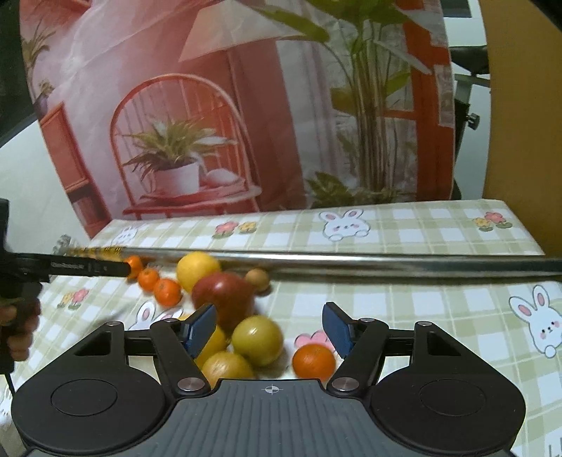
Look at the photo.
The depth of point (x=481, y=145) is 65 cm.
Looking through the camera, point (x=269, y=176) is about 62 cm away.
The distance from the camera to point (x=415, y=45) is 36 cm.
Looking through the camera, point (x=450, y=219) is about 33 cm away.
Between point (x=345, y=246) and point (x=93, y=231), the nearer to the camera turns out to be point (x=345, y=246).
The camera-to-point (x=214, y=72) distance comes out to 48 cm.
